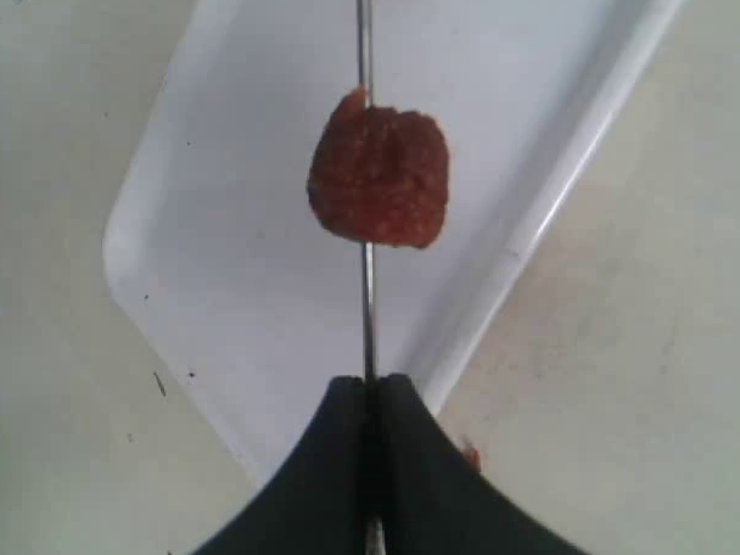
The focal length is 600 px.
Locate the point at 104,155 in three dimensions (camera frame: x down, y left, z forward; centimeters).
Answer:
(-6.5, 14.1, 31.5)

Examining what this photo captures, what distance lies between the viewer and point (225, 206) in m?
0.25

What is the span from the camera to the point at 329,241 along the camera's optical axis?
0.21m

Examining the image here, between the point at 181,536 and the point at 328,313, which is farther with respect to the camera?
the point at 181,536

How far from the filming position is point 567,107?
16.4 cm

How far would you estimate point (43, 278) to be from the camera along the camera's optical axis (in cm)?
34.2

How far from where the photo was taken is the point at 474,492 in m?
0.08

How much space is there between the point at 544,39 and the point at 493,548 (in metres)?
0.15

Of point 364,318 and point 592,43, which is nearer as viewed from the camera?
point 592,43

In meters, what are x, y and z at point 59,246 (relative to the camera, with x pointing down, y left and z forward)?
(-0.017, 0.173, 0.334)

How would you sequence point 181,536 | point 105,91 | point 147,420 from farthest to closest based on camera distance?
point 105,91
point 147,420
point 181,536

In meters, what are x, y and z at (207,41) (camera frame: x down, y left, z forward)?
(-0.104, 0.071, 0.260)

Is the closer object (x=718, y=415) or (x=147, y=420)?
(x=718, y=415)

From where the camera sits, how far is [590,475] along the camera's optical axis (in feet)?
0.51

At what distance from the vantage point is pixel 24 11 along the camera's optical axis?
0.39 meters

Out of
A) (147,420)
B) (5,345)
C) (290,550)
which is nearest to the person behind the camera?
(290,550)

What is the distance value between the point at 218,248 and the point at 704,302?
176 millimetres

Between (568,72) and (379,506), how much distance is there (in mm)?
124

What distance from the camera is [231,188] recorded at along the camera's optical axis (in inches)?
9.69

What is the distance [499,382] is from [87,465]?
0.22 metres

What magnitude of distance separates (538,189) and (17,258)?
1.079 feet

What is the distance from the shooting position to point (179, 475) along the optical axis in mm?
253
